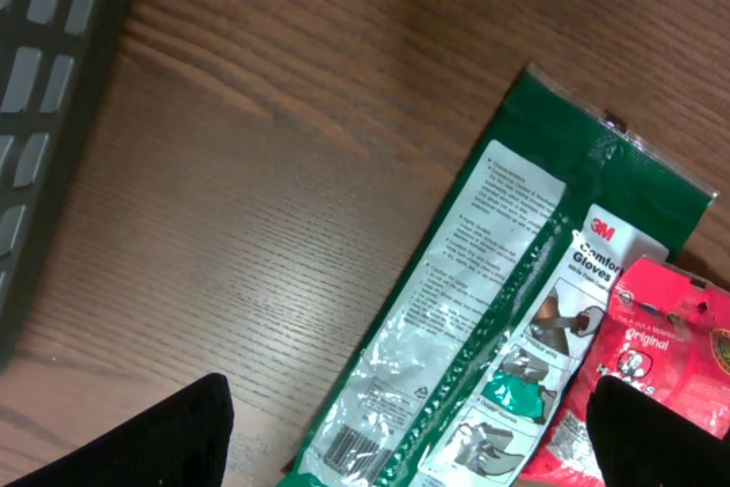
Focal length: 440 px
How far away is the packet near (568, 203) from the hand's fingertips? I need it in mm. 190 millimetres
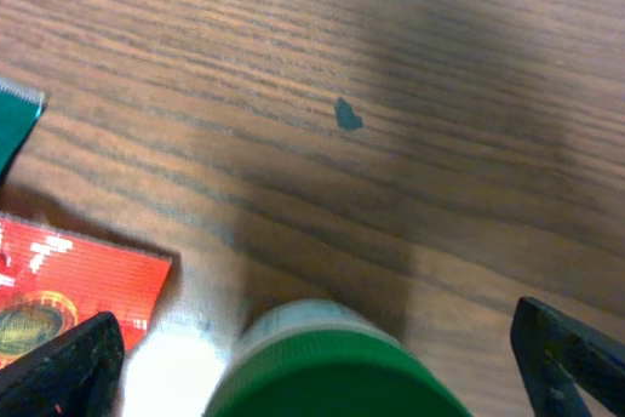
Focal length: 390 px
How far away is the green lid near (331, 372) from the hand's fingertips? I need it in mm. 18 millimetres
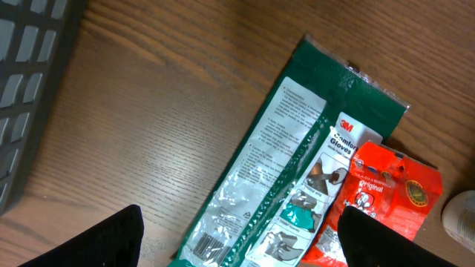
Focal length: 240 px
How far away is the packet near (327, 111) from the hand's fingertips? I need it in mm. 190 millimetres
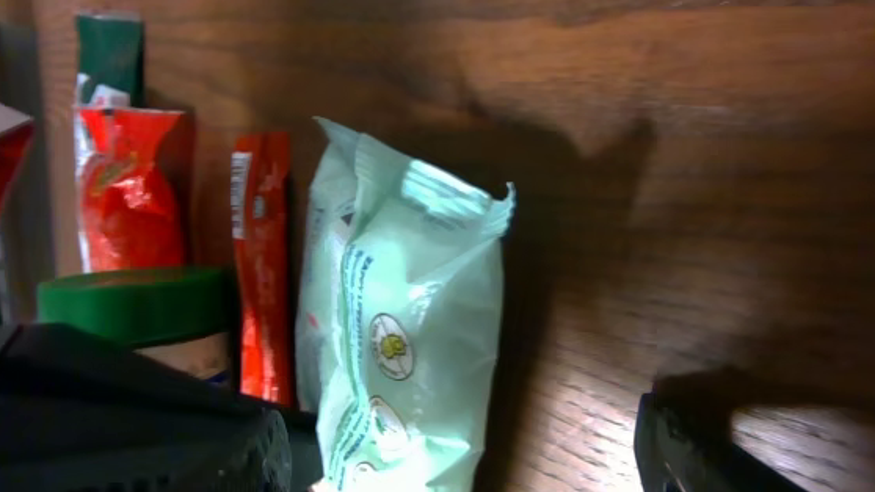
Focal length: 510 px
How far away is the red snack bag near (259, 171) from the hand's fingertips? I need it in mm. 128 millimetres
